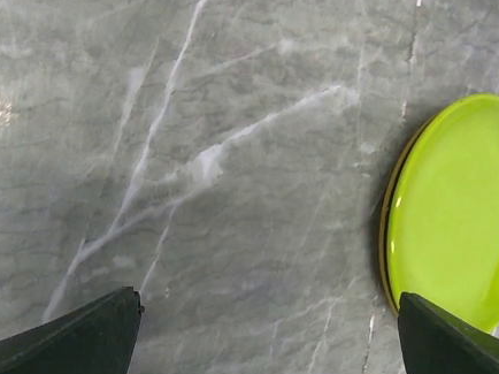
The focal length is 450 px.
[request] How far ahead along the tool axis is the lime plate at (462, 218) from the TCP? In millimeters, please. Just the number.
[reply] 114
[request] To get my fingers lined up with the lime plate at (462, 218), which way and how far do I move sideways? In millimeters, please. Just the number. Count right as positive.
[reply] 116
